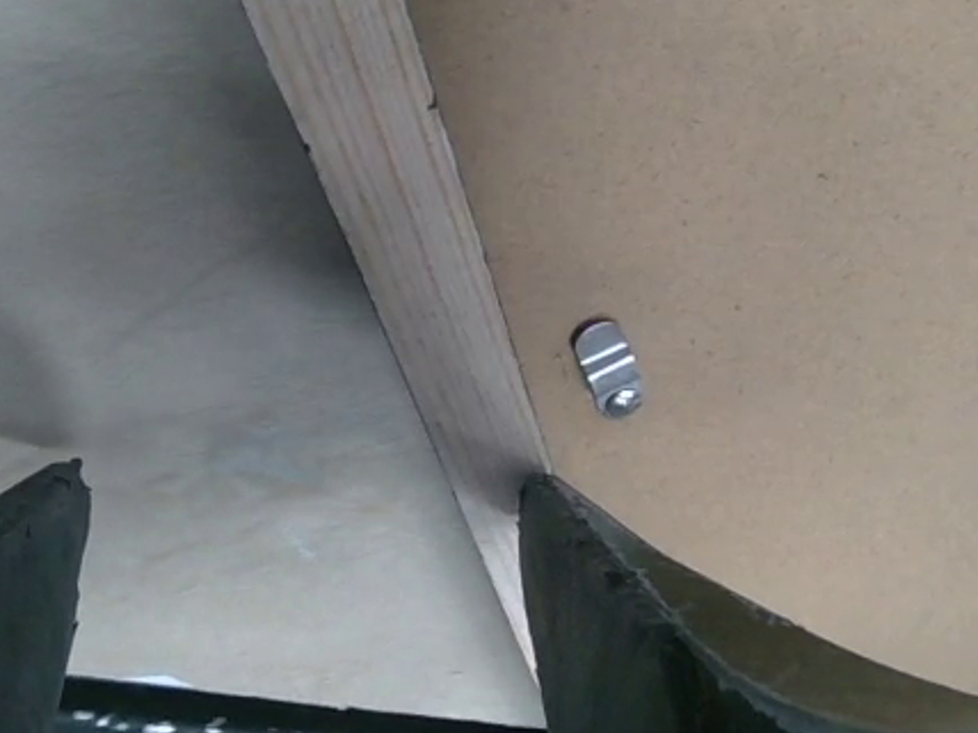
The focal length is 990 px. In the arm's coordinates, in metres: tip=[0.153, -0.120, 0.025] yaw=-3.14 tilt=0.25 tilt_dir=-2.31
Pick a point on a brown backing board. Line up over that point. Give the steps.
Brown backing board: at (864, 21)
Spot straight below the gripper: (293, 422)
Error right in the image ~ 0.075 m
Error up in the image ~ 0.065 m
Image right, in the arm's axes = (cos(yaw), sin(yaw)) = (cos(-3.14), sin(-3.14)) = (-1.000, -0.002)
Image up, in the arm's axes = (-sin(yaw), cos(yaw)) = (0.002, -1.000)
Move = error right * image right + error up * image up = 0.075 * (-1.000, -0.002) + 0.065 * (0.002, -1.000) = (-0.075, -0.065) m
Target = tip + move = (0.153, -0.120) + (-0.075, -0.065) = (0.078, -0.185) m
Length of the move = sqrt((-0.075)**2 + (-0.065)**2) = 0.099 m
Already lined up (within 0.02 m)? 0.099 >= 0.02, so no
